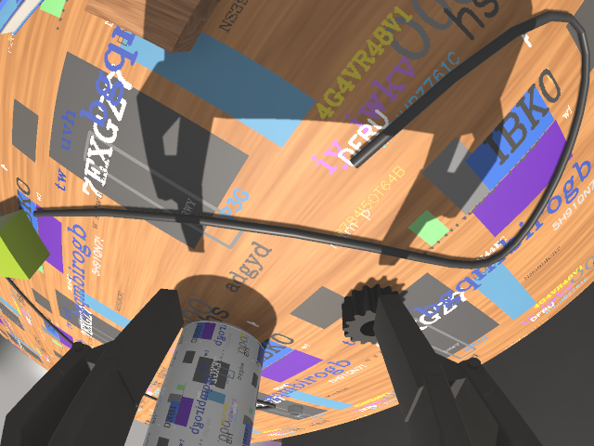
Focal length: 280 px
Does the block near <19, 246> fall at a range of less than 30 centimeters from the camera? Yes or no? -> yes
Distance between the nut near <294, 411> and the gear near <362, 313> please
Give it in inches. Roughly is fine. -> 9 inches
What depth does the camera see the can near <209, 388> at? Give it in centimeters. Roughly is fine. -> 14 centimeters
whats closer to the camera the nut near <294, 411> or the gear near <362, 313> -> the gear
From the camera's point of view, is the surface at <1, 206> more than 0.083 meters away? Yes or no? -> yes
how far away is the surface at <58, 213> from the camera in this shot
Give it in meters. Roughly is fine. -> 0.14 meters
